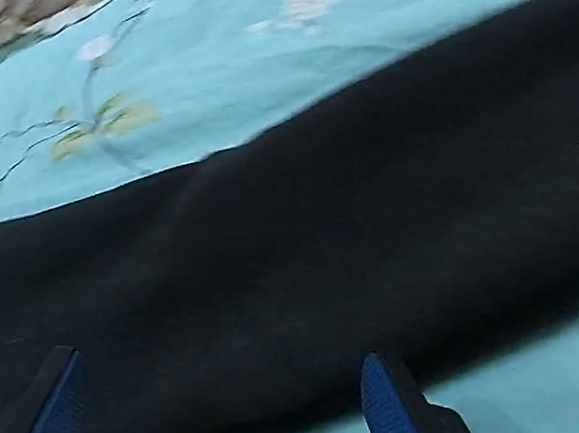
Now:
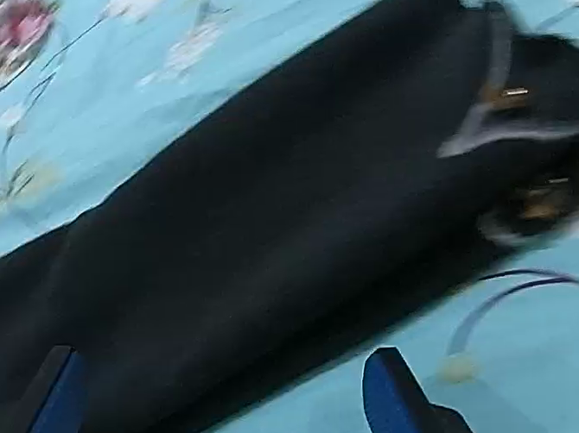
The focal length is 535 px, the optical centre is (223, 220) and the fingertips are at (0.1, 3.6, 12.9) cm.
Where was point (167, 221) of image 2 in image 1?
[327, 173]
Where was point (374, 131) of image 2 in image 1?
[565, 112]
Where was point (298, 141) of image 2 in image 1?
[483, 108]
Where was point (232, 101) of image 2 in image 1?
[405, 58]
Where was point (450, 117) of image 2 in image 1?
out of view
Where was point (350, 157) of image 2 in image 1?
[543, 134]
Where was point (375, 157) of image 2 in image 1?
[572, 138]
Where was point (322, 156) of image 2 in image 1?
[511, 128]
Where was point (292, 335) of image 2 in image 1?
[488, 311]
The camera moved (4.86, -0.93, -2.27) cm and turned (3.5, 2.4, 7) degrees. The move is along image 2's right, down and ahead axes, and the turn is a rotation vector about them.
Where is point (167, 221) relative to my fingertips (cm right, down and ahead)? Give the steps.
Match in image 1: (327, 173)
Lens distortion: small
With the camera's turn undone = (327, 173) rotated by (-3.5, -2.4, -7) degrees = (299, 195)
Parallax in x = 299 - 167 = 132 px
Pixels from centre = 299 - 223 = 76 px
Depth = (focal length * move right - pixels from centre * move ahead) / parallax = (535 * 4.86 - 76 * (-2.27)) / 132 = (2600.1 - (-172.52)) / 132 = 2772.62 / 132 = 21.0 cm
Right of the camera = (x - centre x) * depth / focal length = (167 - 223) * 21.0 / 535 = -2.2 cm
Down from the camera = (y - centre y) * depth / focal length = (221 - 220) * 21.0 / 535 = 0.0 cm
Offset = (right, down, depth) - fingertips = (-2.2, 0.0, 21.0) - (0.1, 3.6, 12.9) = (-2.3, -3.6, 8.1) cm
Between the fingers? no
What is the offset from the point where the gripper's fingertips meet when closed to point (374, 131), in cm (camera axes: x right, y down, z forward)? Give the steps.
Match in image 1: (565, 112)
Lens distortion: too large to triangulate
Estimated depth: about 17.2 cm
Right of the camera: about 5.0 cm
Down from the camera: about -3.0 cm
Offset = (right, down, depth) - fingertips = (5.0, -3.0, 17.2) - (0.1, 3.6, 12.9) = (4.9, -6.6, 4.3) cm
Between the fingers? no
